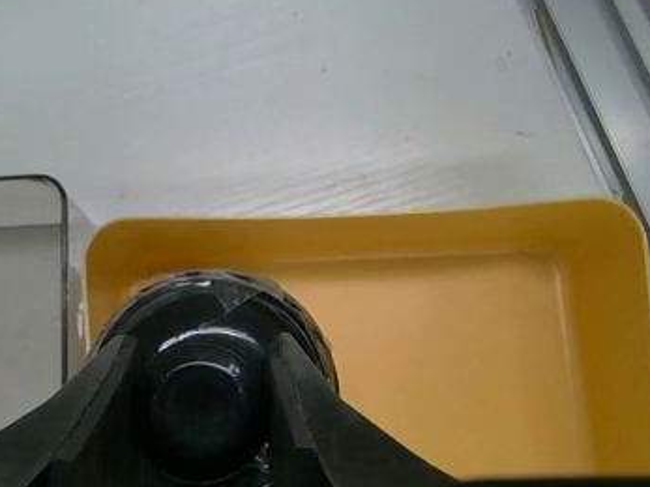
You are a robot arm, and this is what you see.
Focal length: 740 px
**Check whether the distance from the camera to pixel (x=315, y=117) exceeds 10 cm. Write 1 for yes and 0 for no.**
1

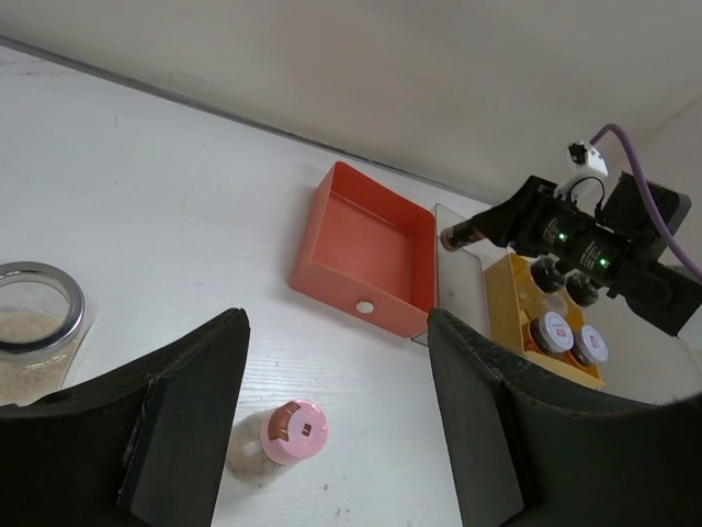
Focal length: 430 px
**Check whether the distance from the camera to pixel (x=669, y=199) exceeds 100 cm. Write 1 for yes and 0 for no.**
0

